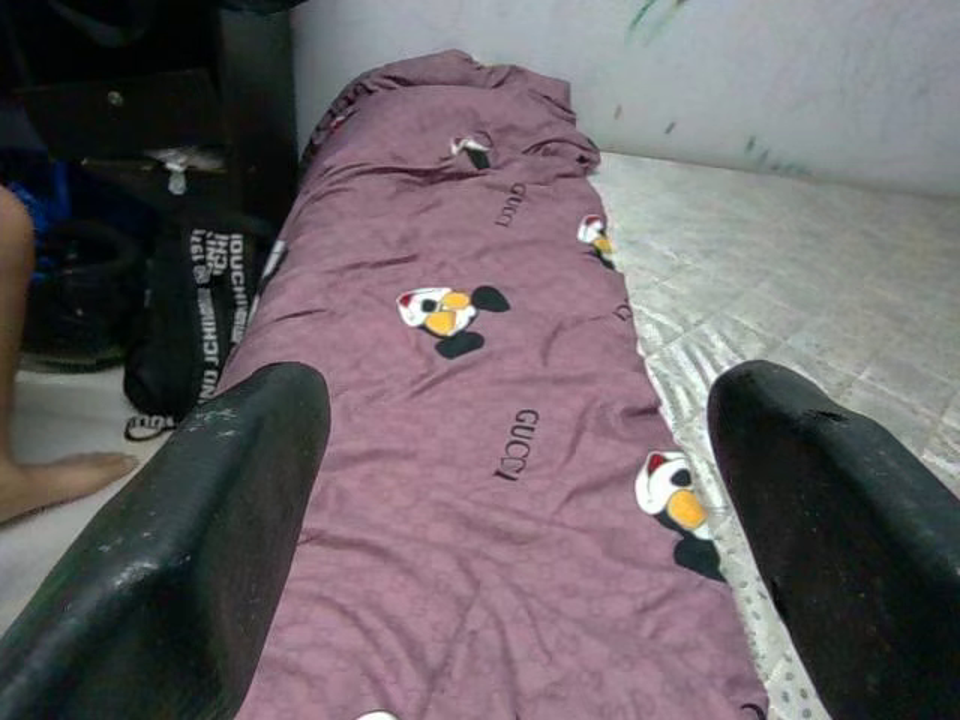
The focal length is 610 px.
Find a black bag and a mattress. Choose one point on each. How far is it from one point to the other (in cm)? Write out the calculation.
Black bag: pixel (207, 261), depth ~ 99.5 cm
Mattress: pixel (828, 281), depth ~ 94.9 cm
Gap across the image ~ 99.3 cm
Depth gap = 99.5 - 94.9 = 4.6 cm
Distance = sqrt(gap across the image**2 + depth gap**2) = sqrt(99.3**2 + 4.6**2) = 99.4 cm
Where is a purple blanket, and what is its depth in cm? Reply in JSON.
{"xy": [504, 561], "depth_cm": 46.3}
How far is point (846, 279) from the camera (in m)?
0.96
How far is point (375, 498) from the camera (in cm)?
49.1
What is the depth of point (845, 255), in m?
1.03
